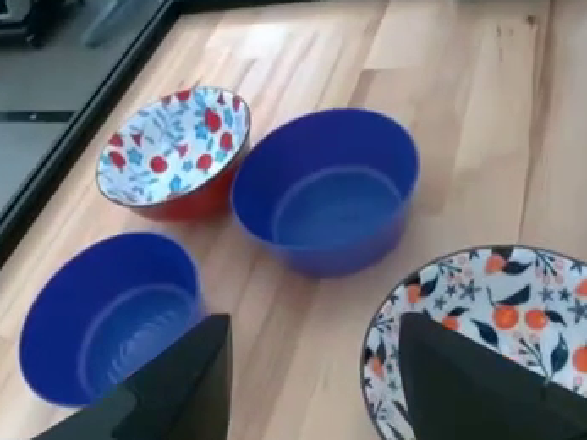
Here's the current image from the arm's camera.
Measured only along the gripper's pointing direction, how far away from the fingertips is the floral bowl @ <520, 335>? Answer: About 144 mm
gripper pushed 400 mm where it points... still short of the blue bowl @ <327, 188>? Reply YES or NO. Answer: NO
Looking at the image, is the blue bowl @ <327, 188> situated on the gripper's left or right? Answer: Right
Before grasping the floral bowl @ <520, 335>, does the gripper need to go left? Reply YES or NO. Answer: NO
